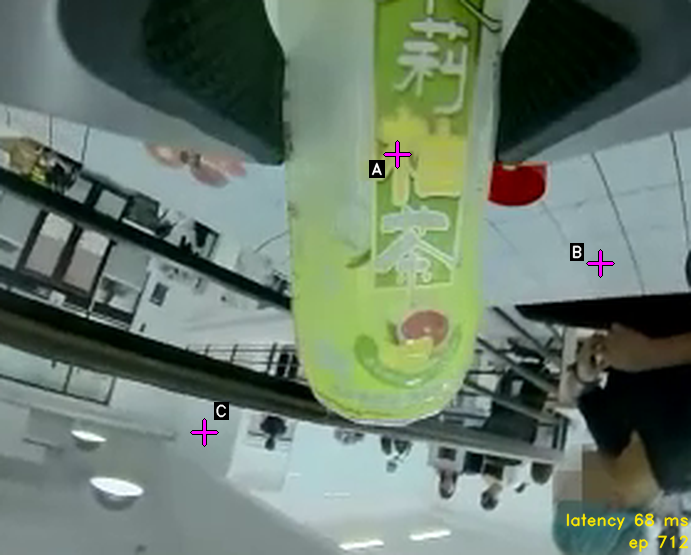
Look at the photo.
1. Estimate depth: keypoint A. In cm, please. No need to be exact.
The range from the camera to keypoint A is 8 cm.
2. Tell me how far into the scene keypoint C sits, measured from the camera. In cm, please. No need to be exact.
From the lens, keypoint C is about 549 cm away.
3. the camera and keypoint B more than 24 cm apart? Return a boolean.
true
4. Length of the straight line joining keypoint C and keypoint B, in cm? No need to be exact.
Keypoint B lies at a distance from keypoint C of about 619 cm.
